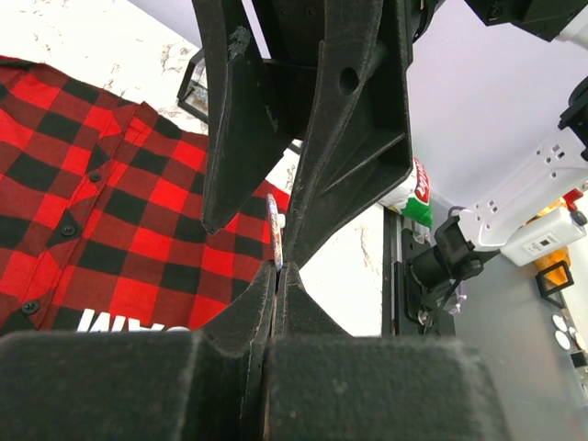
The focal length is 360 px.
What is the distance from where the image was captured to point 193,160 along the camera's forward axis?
0.503 metres

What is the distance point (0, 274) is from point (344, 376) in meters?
0.377

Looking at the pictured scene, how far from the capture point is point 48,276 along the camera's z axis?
1.042 ft

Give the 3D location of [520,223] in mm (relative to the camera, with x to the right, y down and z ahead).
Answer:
(299, -2, 475)

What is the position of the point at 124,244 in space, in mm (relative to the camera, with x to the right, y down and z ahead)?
(-182, 21, 379)

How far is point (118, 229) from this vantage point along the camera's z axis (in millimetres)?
387

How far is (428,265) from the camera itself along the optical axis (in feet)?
1.992

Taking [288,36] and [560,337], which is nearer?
[288,36]

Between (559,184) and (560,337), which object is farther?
(560,337)

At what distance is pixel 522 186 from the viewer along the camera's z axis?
449 millimetres

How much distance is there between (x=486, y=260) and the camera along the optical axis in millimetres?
537

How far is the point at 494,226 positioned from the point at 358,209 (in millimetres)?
404

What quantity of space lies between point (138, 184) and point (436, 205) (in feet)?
2.165

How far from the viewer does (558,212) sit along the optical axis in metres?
0.787

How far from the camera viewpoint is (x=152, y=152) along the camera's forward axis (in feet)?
1.556

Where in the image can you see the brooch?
(273, 216)

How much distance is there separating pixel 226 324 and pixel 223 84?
0.120 meters

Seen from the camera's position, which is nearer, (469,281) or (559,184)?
(559,184)
